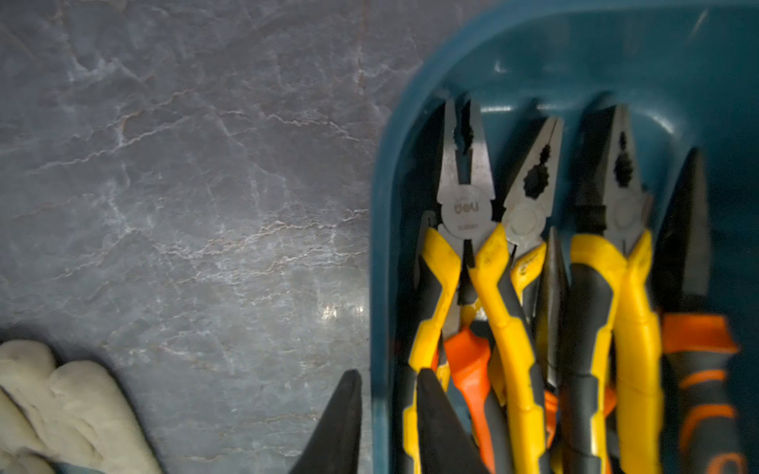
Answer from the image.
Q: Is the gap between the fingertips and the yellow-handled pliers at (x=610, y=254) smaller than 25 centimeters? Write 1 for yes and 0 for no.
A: 1
